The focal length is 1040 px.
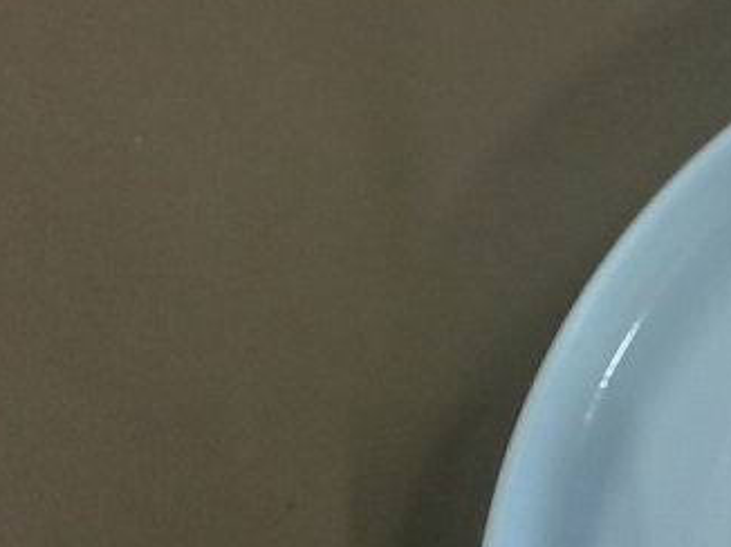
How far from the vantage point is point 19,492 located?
155mm

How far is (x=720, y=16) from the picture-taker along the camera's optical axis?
15.1cm

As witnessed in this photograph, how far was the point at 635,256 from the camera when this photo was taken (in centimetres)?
14.0

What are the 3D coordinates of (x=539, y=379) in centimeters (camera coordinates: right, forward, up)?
(2.4, 14.2, -1.5)

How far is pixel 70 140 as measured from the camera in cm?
15.0

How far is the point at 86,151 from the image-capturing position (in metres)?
0.15

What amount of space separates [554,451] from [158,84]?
0.249 ft

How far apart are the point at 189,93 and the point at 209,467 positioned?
5.3 centimetres

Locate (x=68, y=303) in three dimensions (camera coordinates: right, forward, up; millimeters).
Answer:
(-41, 153, -4)

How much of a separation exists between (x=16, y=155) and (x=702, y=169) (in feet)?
0.31

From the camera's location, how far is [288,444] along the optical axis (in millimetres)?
155

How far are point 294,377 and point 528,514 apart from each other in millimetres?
38

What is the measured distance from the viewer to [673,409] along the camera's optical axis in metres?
0.15

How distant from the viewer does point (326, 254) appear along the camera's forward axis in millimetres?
153

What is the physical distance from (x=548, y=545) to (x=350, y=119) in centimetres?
6.6

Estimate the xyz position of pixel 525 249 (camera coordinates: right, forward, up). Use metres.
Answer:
(0.024, 0.154, 0.003)

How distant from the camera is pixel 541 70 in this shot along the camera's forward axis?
0.497ft
